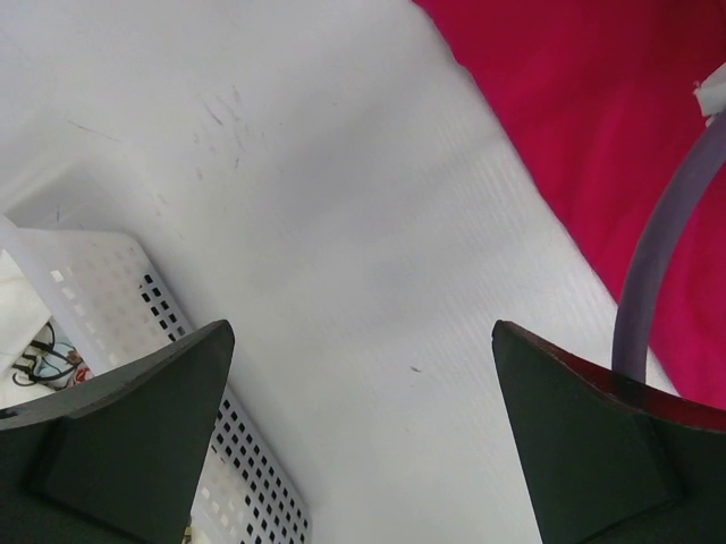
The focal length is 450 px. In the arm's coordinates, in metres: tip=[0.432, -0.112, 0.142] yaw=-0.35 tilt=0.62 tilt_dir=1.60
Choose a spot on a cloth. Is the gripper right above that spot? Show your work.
Cloth: at (588, 82)
Going straight down, the gripper lands at: (418, 242)
Error right in the picture ≈ 0.082 m
Error up in the picture ≈ 0.086 m
Picture right, in the arm's axes = (cos(yaw), sin(yaw)) = (cos(-0.35), sin(-0.35)) = (0.939, -0.343)
Picture up, in the arm's axes = (-sin(yaw), cos(yaw)) = (0.343, 0.939)
Move = error right × picture right + error up × picture up = 0.082 × (0.939, -0.343) + 0.086 × (0.343, 0.939) = (0.106, 0.053) m
New position = tip + move = (0.432, -0.112) + (0.106, 0.053) = (0.538, -0.059) m
Distance to move = √(0.106² + 0.053²) = 0.119 m
Lined up (within 0.02 m)? 0.119 ≥ 0.02, so no
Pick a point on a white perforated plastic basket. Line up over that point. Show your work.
White perforated plastic basket: at (96, 280)
Going straight down, the gripper lands at: (418, 242)
Error right in the picture ≈ -0.177 m
Error up in the picture ≈ -0.018 m
Picture right, in the arm's axes = (cos(yaw), sin(yaw)) = (cos(-0.35), sin(-0.35)) = (0.939, -0.343)
Picture up, in the arm's axes = (-sin(yaw), cos(yaw)) = (0.343, 0.939)
Move = error right × picture right + error up × picture up = -0.177 × (0.939, -0.343) + (-0.018) × (0.343, 0.939) = (-0.172, 0.044) m
New position = tip + move = (0.432, -0.112) + (-0.172, 0.044) = (0.260, -0.068) m
Distance to move = √((-0.172)² + 0.044²) = 0.178 m
Lined up already (within 0.02 m)? 0.178 ≥ 0.02, so no
